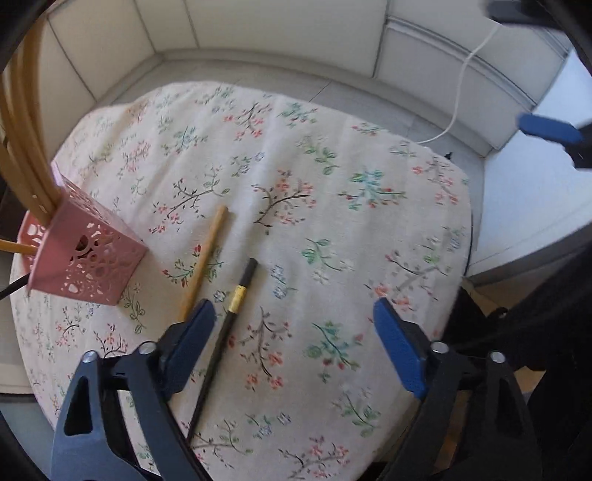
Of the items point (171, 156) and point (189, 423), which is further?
point (171, 156)

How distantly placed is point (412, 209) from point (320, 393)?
0.16 metres

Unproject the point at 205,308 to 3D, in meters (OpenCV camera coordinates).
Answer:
(-0.041, 0.030, 0.095)

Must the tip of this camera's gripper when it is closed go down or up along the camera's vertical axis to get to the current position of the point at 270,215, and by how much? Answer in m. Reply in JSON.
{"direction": "up", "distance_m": 0.055}

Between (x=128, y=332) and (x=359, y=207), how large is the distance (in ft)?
0.75

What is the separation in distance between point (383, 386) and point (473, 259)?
459 mm

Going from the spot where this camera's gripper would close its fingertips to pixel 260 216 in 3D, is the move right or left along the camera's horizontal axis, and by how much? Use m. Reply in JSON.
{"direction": "left", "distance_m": 0.028}

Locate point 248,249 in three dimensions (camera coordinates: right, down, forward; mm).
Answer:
(-36, 6, 170)

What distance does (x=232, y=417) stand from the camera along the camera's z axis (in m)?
0.13

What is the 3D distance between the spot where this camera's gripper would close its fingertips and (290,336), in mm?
36

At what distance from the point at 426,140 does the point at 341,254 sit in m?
0.59

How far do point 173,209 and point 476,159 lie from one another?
0.79 metres

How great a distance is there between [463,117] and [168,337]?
732 millimetres

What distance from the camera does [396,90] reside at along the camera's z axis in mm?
512

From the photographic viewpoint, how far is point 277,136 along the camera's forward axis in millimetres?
203

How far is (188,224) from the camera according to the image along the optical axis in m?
0.18

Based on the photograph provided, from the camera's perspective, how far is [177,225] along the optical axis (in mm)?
177

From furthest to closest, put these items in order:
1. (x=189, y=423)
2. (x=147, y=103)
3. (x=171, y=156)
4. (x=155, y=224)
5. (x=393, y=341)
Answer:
1. (x=147, y=103)
2. (x=171, y=156)
3. (x=155, y=224)
4. (x=189, y=423)
5. (x=393, y=341)

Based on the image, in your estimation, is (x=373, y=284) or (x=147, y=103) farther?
(x=147, y=103)

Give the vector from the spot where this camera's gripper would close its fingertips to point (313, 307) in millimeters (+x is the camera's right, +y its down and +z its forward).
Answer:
(12, 11, 25)

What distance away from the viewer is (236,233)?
0.17m

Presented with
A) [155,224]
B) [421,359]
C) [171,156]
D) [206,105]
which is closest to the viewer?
[421,359]

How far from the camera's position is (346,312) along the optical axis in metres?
0.15

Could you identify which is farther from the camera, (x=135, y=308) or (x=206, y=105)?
(x=206, y=105)

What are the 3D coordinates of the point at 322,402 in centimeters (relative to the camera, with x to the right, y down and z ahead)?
(1.8, 11.4, 13.2)

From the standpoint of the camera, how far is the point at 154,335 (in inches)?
5.89

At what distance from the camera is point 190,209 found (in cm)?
18.2
